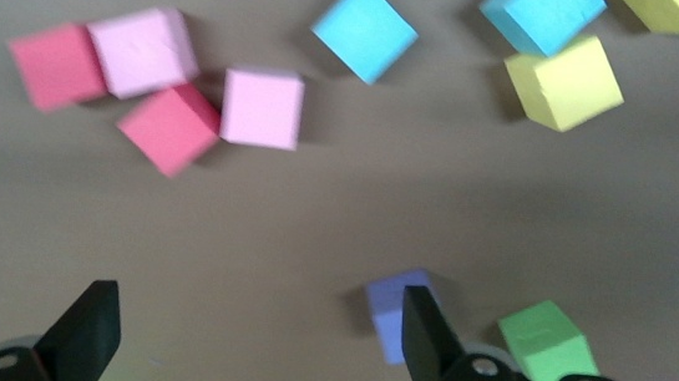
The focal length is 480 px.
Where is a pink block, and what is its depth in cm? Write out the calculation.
Pixel: (145, 50)
Edges: (134, 13), (154, 89)
Apparent size = sqrt((154 - 134)^2 + (89 - 13)^2) = 79 px
True size: about 6.4 cm
Distance from the camera = focal length * true size / apparent size = 480 * 6.4 / 79 = 38.9 cm
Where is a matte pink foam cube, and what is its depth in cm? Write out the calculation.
Pixel: (172, 127)
Edges: (144, 153), (203, 98)
Apparent size = sqrt((203 - 144)^2 + (153 - 98)^2) = 81 px
True size: about 7.4 cm
Distance from the camera = focal length * true size / apparent size = 480 * 7.4 / 81 = 43.9 cm
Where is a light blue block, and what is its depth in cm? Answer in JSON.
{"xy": [541, 6], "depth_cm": 39.3}
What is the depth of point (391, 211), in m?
0.496
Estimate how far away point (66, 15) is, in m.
0.454
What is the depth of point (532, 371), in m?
0.464
